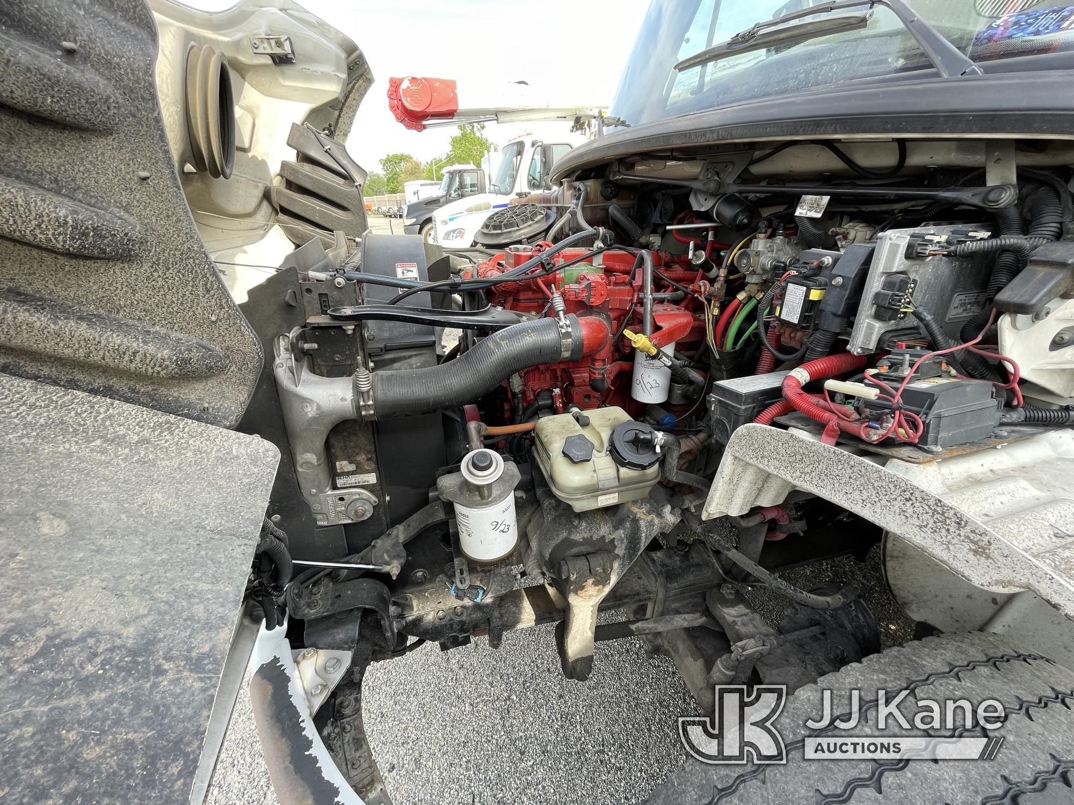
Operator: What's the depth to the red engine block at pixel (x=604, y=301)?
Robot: roughly 164 centimetres
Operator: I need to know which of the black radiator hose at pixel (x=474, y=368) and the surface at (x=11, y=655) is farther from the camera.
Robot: the black radiator hose at pixel (x=474, y=368)
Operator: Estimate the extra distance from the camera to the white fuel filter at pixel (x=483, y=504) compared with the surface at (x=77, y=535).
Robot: roughly 52 centimetres
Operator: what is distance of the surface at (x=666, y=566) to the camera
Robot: roughly 156 centimetres
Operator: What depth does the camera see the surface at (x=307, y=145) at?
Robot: roughly 198 centimetres
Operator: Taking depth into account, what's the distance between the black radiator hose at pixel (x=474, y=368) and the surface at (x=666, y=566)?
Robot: roughly 76 centimetres
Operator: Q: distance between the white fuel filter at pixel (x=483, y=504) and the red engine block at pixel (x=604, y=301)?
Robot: roughly 71 centimetres
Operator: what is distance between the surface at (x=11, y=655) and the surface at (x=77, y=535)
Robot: roughly 14 centimetres
